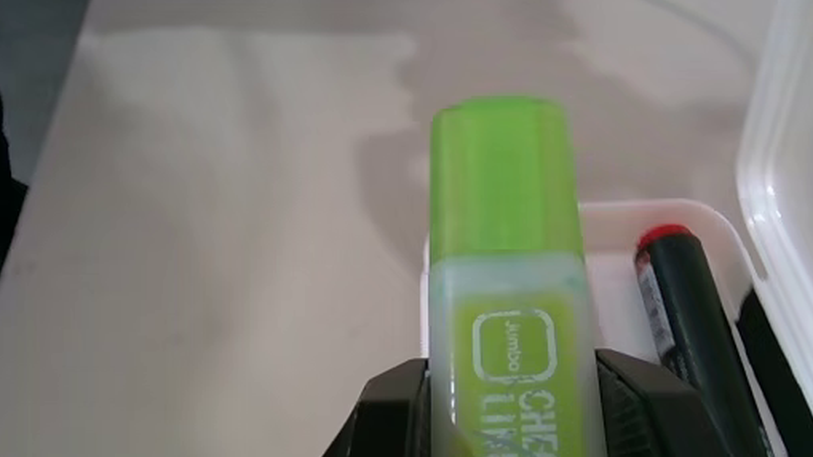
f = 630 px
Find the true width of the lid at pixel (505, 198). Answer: 2.4 centimeters, roughly.
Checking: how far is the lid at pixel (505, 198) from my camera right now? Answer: Roughly 10.1 centimeters.
